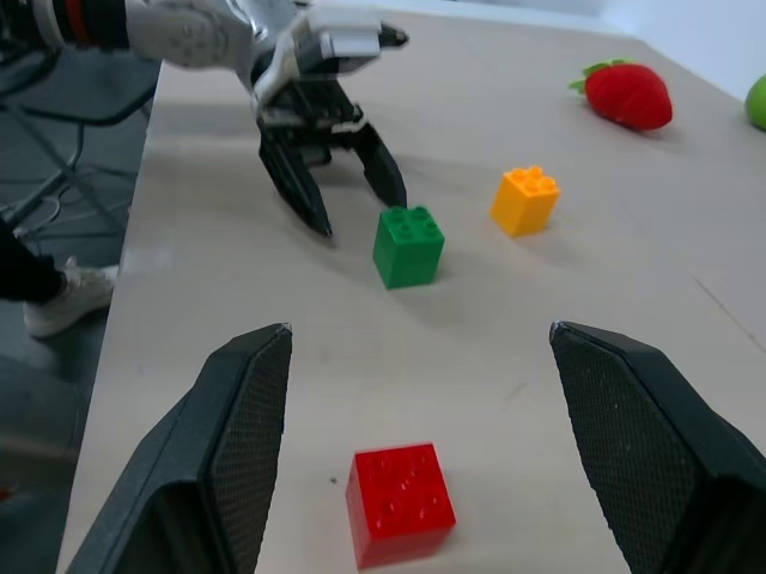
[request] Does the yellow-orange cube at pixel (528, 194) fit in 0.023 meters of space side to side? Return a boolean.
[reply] false
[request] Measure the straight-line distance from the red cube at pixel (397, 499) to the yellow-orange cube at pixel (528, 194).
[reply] approx. 23.6 centimeters
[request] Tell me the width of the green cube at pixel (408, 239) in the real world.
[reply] approx. 4.1 centimeters
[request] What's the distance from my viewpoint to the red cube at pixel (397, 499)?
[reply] approx. 16.3 centimeters
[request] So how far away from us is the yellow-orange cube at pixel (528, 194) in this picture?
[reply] approx. 33.0 centimeters
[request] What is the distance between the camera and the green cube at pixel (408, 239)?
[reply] approx. 27.1 centimeters
